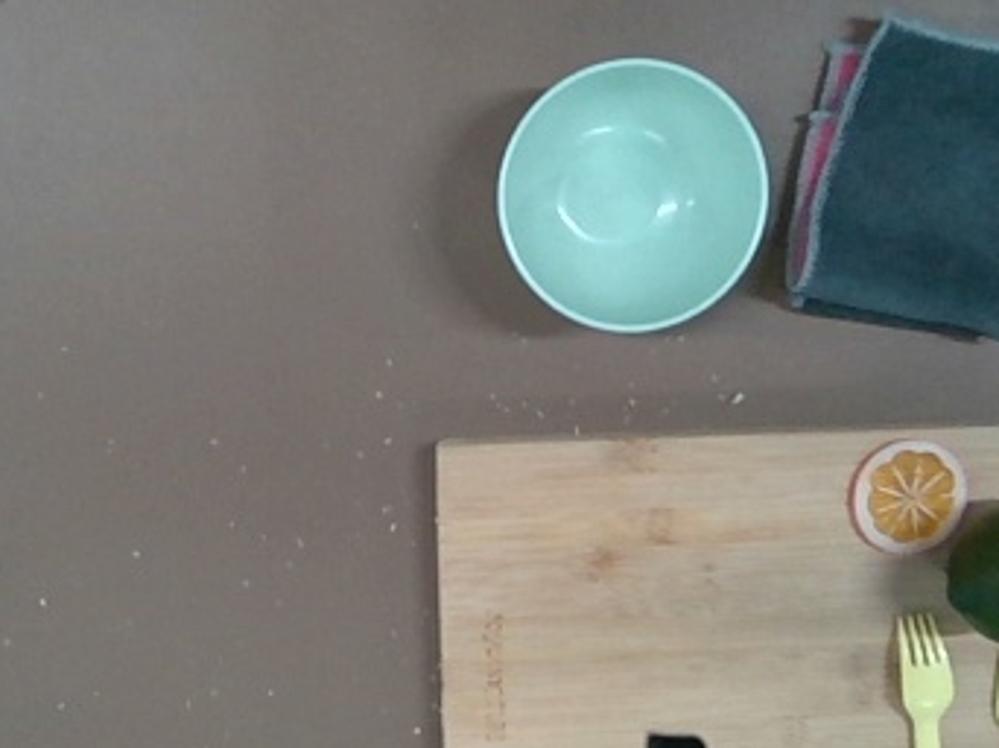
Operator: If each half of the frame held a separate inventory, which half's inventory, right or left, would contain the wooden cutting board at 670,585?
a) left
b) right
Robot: b)
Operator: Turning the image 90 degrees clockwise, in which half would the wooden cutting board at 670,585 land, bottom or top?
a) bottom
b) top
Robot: a)
